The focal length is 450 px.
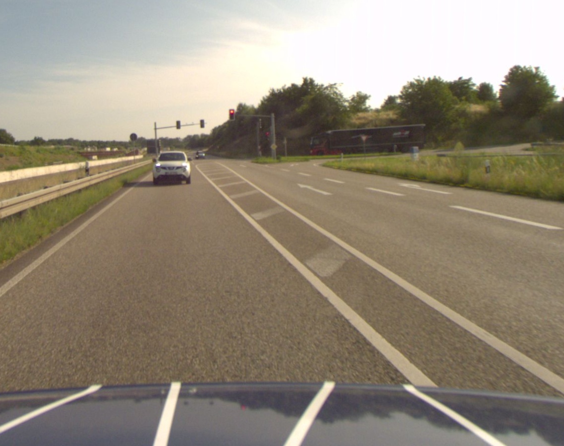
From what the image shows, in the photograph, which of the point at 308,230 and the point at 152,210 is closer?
the point at 308,230

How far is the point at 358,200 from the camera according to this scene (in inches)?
574

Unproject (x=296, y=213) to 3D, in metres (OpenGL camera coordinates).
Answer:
(0.23, 0.25, -11.69)

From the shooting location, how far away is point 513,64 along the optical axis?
275 feet

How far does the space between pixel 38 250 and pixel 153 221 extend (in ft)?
11.7

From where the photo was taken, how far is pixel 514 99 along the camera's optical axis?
82.8 meters

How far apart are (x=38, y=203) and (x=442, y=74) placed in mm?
82400

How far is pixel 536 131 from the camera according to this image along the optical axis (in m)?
81.6

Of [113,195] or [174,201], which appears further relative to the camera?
[113,195]

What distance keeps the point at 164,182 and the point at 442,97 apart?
225 ft

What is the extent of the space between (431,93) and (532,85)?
1484 cm

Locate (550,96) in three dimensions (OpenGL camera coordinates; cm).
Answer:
(4122, 2074, -8233)

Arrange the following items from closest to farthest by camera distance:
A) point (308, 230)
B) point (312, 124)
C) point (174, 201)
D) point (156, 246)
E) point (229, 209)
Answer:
point (156, 246) → point (308, 230) → point (229, 209) → point (174, 201) → point (312, 124)

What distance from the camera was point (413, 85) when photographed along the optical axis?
81709 millimetres

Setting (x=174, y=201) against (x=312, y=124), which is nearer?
(x=174, y=201)

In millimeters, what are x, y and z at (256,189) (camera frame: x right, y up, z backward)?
(-1134, 1267, -17838)

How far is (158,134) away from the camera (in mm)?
68731

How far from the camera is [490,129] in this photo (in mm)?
81724

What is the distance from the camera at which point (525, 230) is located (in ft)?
32.1

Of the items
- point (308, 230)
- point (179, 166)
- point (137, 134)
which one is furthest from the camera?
point (137, 134)

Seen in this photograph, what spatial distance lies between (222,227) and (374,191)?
8957 mm

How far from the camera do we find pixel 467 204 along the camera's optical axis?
542 inches

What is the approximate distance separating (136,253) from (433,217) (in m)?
6.87
